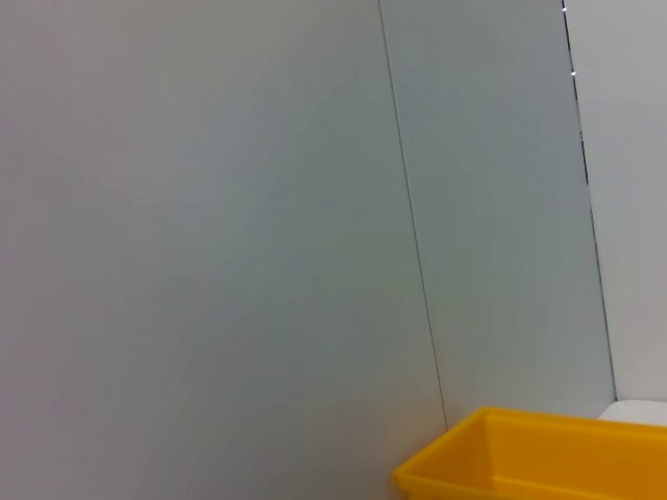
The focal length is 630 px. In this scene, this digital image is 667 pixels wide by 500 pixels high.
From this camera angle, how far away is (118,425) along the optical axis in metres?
0.323

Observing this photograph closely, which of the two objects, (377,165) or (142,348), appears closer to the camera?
(142,348)

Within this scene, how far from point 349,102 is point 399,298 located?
157 mm

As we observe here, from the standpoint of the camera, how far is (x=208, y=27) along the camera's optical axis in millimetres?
380

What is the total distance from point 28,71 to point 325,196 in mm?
207

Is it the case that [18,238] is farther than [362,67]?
No

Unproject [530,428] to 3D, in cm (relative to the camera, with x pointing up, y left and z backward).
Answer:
(-14.6, -16.9, -52.8)

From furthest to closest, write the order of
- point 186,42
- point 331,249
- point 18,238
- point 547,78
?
point 547,78 > point 331,249 > point 186,42 > point 18,238

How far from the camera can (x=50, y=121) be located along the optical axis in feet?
1.006

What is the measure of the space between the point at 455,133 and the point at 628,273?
36.9cm

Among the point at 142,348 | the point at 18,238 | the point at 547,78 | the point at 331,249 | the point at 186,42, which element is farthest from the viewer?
the point at 547,78

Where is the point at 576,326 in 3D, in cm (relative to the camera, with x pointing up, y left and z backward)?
(-8.9, -30.0, -76.5)

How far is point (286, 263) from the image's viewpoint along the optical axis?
41.4 cm

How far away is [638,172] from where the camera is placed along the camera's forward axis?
0.775 metres

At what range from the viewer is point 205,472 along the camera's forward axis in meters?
0.358

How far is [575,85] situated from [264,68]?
0.524m

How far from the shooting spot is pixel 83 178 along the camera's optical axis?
1.041 ft

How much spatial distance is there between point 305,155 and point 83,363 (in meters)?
0.201

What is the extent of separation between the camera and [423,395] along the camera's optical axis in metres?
0.521

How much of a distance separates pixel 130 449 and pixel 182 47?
0.222 meters

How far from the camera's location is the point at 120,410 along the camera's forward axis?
324mm

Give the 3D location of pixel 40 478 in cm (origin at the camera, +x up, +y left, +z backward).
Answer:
(-10.4, 13.1, -29.3)

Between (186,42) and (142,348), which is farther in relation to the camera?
(186,42)
